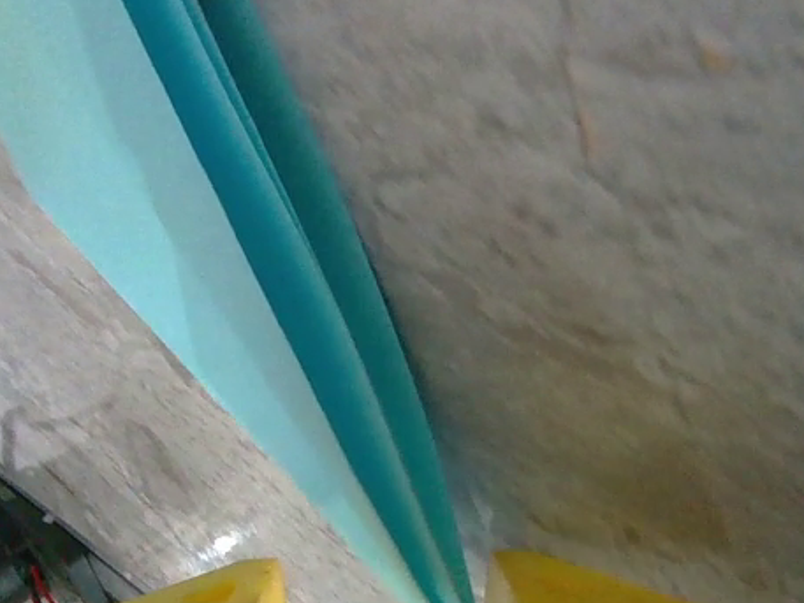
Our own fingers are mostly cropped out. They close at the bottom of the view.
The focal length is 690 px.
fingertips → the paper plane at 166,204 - 6.7 centimeters
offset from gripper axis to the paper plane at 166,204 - 3.5 centimeters left, 4.3 centimeters up
